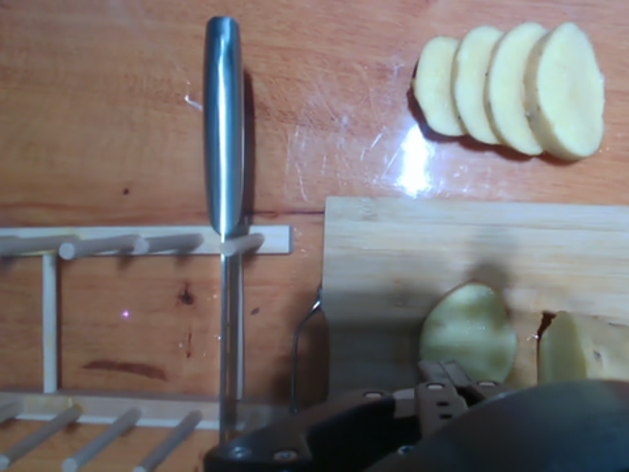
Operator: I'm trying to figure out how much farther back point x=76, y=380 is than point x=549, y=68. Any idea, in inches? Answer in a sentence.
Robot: Point x=76, y=380 is 2.8 inches farther back.
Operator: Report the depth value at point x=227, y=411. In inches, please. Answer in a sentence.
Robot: I'd estimate 16.3 inches.
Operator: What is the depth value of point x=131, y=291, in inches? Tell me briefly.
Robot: About 17.1 inches from the camera.
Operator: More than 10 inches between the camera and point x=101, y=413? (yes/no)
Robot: Yes
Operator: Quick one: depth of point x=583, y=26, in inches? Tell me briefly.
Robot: Around 15.8 inches.
